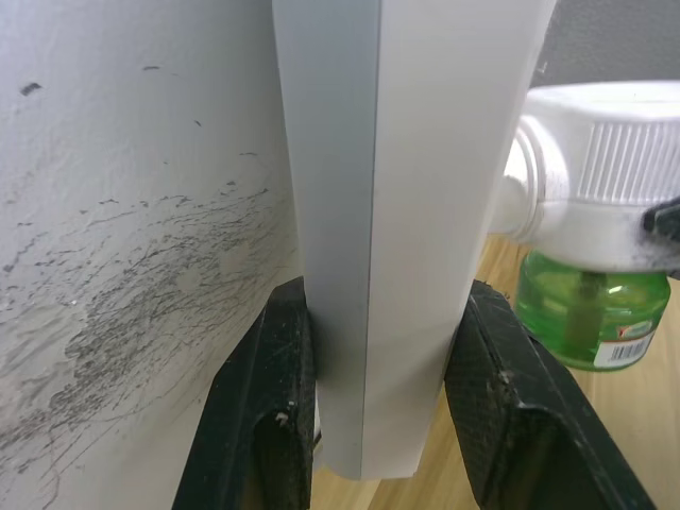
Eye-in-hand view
From the viewpoint of this photo, the surface at x=351, y=214 is six centimetres away.
Seen from the camera, the surface at x=272, y=339 lies at a depth of seven centimetres.
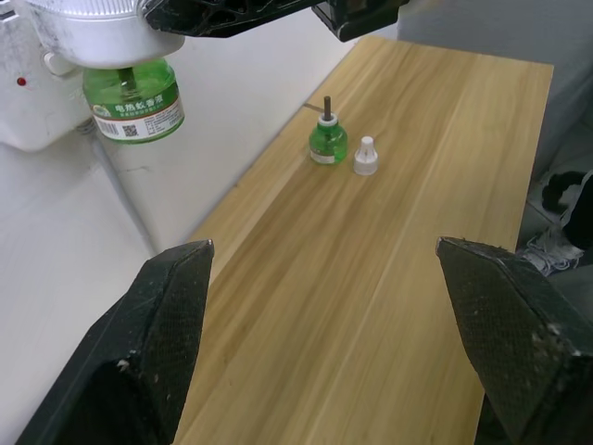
From the viewpoint of this photo, the small white cap at pixel x=366, y=156 is forty-one centimetres away.
Seen from the camera, the green liquid bottle at pixel x=133, y=99 lies at a depth of seventeen centimetres.
